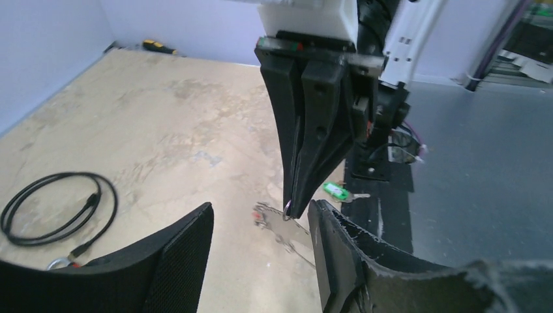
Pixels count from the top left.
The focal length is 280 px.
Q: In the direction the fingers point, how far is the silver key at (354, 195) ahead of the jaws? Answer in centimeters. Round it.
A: 20 cm
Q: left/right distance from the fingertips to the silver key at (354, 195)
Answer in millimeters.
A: right 138 mm
